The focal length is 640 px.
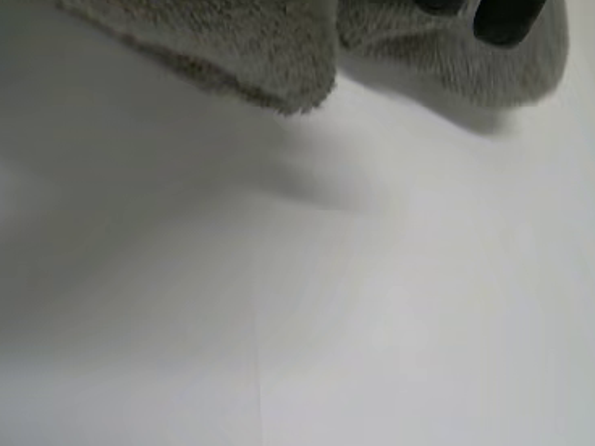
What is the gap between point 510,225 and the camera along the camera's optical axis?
33.7 cm

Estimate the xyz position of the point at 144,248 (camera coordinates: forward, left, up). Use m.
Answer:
(0.184, 0.045, -0.007)

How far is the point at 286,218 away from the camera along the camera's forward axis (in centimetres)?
22.4

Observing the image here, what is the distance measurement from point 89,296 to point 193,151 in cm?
5.9

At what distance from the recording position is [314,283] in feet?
0.740

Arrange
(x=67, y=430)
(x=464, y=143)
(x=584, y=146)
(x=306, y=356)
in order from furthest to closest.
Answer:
(x=584, y=146)
(x=464, y=143)
(x=306, y=356)
(x=67, y=430)

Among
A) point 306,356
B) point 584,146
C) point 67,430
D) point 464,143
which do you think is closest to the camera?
point 67,430

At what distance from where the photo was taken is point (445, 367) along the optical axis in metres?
0.265

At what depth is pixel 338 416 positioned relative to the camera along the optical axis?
0.219 metres

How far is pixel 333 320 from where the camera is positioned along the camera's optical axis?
22.7 cm

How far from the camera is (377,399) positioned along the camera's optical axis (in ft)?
0.766

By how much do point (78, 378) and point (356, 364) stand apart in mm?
103

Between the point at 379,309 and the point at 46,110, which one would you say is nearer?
the point at 46,110

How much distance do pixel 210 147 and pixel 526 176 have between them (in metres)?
0.224

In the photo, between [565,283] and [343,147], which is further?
[565,283]

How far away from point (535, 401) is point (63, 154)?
0.797 feet

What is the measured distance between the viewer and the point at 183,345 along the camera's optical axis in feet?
0.607

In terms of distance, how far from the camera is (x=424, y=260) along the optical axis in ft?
0.900

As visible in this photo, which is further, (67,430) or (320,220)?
(320,220)

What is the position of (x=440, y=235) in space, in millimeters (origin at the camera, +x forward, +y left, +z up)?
(288, -63, -5)

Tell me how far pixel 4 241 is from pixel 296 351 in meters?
0.099

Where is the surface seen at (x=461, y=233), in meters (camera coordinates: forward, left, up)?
(0.300, -0.075, -0.004)
